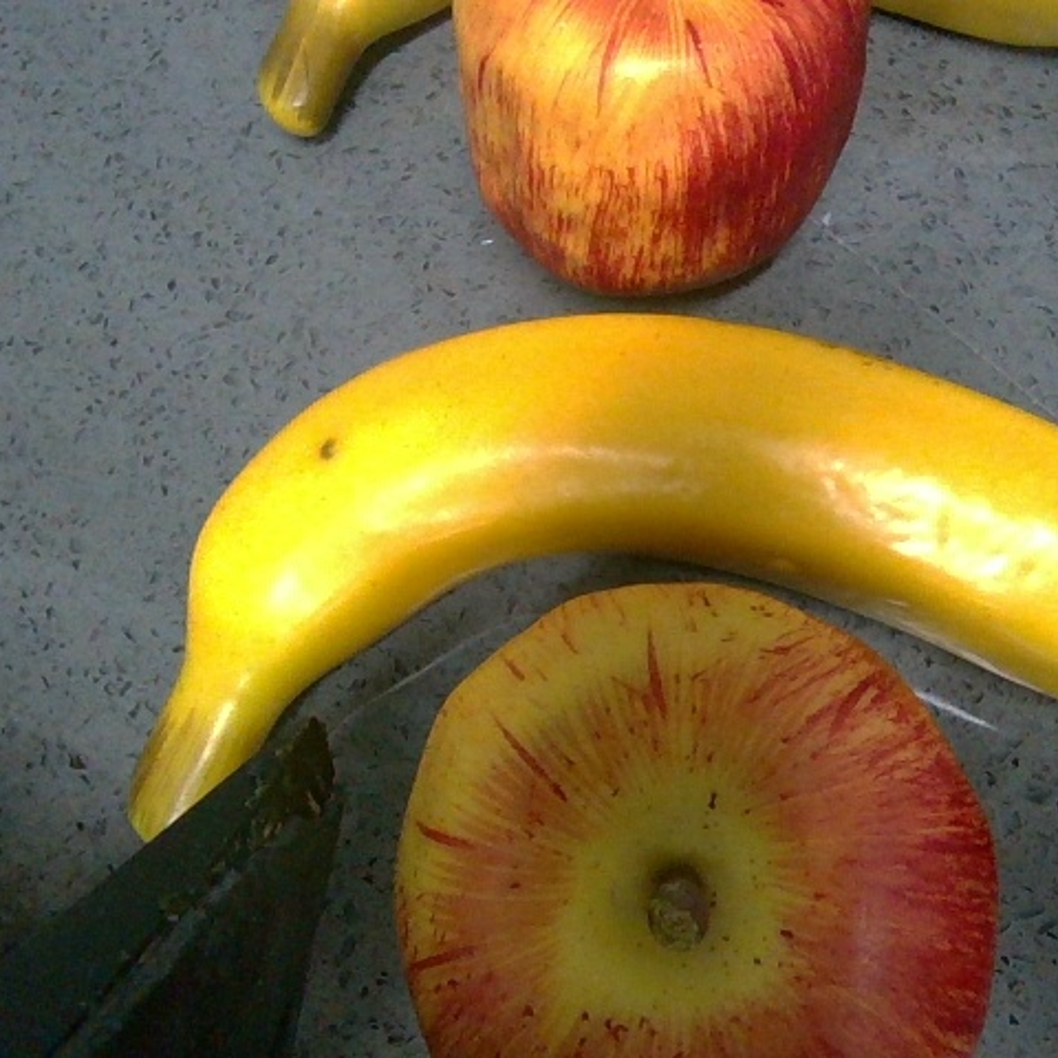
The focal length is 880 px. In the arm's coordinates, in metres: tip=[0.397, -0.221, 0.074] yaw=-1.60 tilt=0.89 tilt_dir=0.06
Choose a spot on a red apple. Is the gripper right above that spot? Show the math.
Red apple: pixel (699, 849)
Spot straight below the gripper: (677, 727)
Offset right in the image ≈ 0.002 m
Offset up in the image ≈ -0.014 m
Image right, in the arm's axes = (cos(yaw), sin(yaw)) = (cos(-1.60), sin(-1.60)) = (-0.029, -1.000)
Image up, in the arm's axes = (-sin(yaw), cos(yaw)) = (1.000, -0.029)
Move = offset right * image right + offset up * image up = 0.002 * (-0.029, -1.000) + (-0.014) * (1.000, -0.029) = (-0.014, -0.002) m
New position = tip + move = (0.397, -0.221) + (-0.014, -0.002) = (0.383, -0.223) m
Length of the move = sqrt((-0.014)^2 + (-0.002)^2) = 0.014 m
Lined up (within 0.02 m)? 0.014 < 0.02, so yes
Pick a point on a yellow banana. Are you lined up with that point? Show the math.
Yellow banana: pixel (735, 474)
Spot straight below the gripper: (677, 727)
Offset right in the image ≈ 0.009 m
Offset up in the image ≈ 0.039 m
Image right, in the arm's axes = (cos(yaw), sin(yaw)) = (cos(-1.60), sin(-1.60)) = (-0.029, -1.000)
Image up, in the arm's axes = (-sin(yaw), cos(yaw)) = (1.000, -0.029)
Move = offset right * image right + offset up * image up = 0.009 * (-0.029, -1.000) + 0.039 * (1.000, -0.029) = (0.039, -0.010) m
New position = tip + move = (0.397, -0.221) + (0.039, -0.010) = (0.436, -0.231) m
Length of the move = sqrt(0.039^2 + (-0.010)^2) = 0.040 m
Lined up (within 0.02 m)? 0.040 >= 0.02, so no
